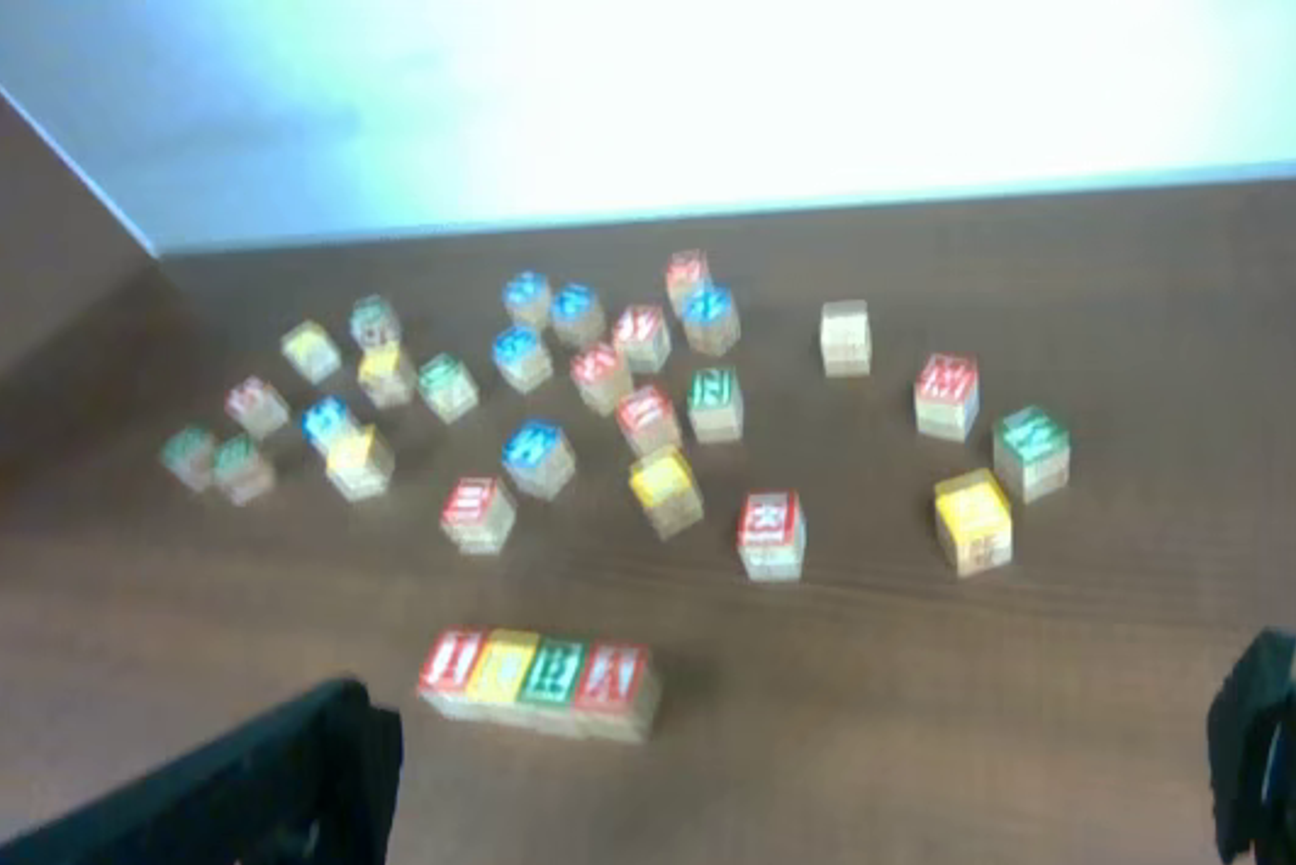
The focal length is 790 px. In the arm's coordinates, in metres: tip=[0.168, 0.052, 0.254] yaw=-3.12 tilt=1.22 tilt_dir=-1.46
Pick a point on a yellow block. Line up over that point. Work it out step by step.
Yellow block: pixel (512, 644)
Going straight down, the gripper lands: below the picture
Error right in the picture ≈ -0.186 m
Error up in the picture ≈ 0.168 m
Picture right, in the arm's axes = (cos(yaw), sin(yaw)) = (cos(-3.12), sin(-3.12)) = (-1.000, -0.022)
Picture up, in the arm's axes = (-sin(yaw), cos(yaw)) = (0.022, -1.000)
Move = error right * picture right + error up * picture up = -0.186 * (-1.000, -0.022) + 0.168 * (0.022, -1.000) = (0.190, -0.164) m
New position = tip + move = (0.168, 0.052) + (0.190, -0.164) = (0.358, -0.112) m
Distance to move = sqrt(0.190^2 + (-0.164)^2) = 0.251 m
Lined up before the move (within 0.02 m)? 0.251 >= 0.02, so no
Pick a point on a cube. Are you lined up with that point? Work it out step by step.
Cube: pixel (973, 503)
Going straight down, the gripper lands: below the picture
Error right in the picture ≈ 0.055 m
Error up in the picture ≈ 0.221 m
Picture right, in the arm's axes = (cos(yaw), sin(yaw)) = (cos(-3.12), sin(-3.12)) = (-1.000, -0.022)
Picture up, in the arm's axes = (-sin(yaw), cos(yaw)) = (0.022, -1.000)
Move = error right * picture right + error up * picture up = 0.055 * (-1.000, -0.022) + 0.221 * (0.022, -1.000) = (-0.050, -0.222) m
New position = tip + move = (0.168, 0.052) + (-0.050, -0.222) = (0.118, -0.170) m
Distance to move = sqrt((-0.050)^2 + (-0.222)^2) = 0.228 m
Lined up (within 0.02 m)? 0.228 >= 0.02, so no
